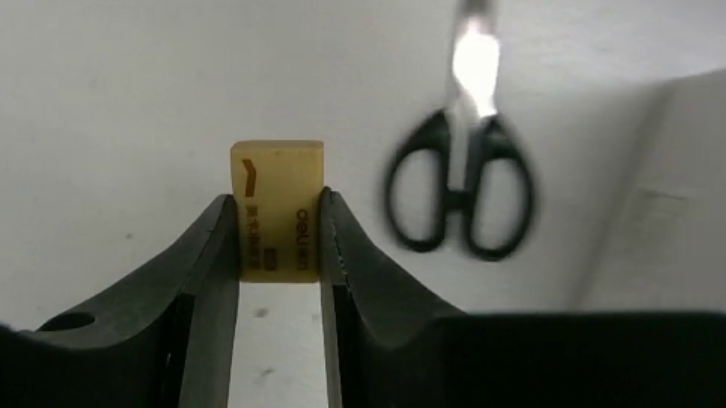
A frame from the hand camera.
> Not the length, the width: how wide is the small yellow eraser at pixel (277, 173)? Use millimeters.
The small yellow eraser at pixel (277, 173) is approximately 18 mm in width.
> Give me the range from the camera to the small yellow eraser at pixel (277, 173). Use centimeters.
The distance from the camera to the small yellow eraser at pixel (277, 173) is 13 cm.
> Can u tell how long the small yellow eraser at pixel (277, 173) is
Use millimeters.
The longest measurement of the small yellow eraser at pixel (277, 173) is around 32 mm.
